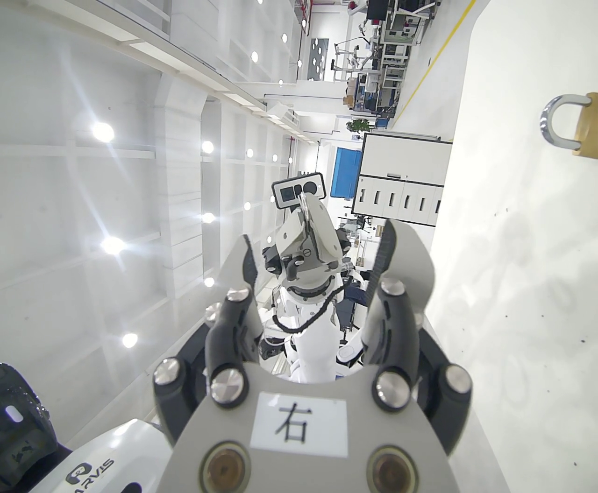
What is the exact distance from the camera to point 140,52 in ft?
7.880

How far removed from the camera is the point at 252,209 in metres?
5.301

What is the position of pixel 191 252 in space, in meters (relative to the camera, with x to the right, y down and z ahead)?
(-1.896, 0.336, 3.881)

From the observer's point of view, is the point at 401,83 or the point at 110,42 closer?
the point at 110,42

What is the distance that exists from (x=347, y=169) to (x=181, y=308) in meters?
3.682

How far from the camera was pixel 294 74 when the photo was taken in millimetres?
5722

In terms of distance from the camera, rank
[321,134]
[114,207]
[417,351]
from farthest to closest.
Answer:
[321,134], [114,207], [417,351]

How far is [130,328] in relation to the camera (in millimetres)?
3098

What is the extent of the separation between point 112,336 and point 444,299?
4018mm

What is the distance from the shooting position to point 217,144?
402.1 cm

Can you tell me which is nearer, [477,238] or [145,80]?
[477,238]

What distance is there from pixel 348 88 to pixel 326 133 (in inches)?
54.20

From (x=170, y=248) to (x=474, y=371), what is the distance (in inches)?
155.45

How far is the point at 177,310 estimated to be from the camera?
3809mm

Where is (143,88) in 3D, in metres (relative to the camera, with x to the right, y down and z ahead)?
(-2.072, -1.914, 2.788)

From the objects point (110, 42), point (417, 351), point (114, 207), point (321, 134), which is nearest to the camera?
point (417, 351)

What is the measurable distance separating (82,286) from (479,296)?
368.9cm

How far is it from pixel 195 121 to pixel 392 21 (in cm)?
347.8

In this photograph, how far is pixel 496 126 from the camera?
0.970ft

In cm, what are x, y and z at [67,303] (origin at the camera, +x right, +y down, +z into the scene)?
(-273.4, 83.0, 238.0)

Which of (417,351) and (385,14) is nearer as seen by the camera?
(417,351)

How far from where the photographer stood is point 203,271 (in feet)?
14.017

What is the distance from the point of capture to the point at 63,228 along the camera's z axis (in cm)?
230.0
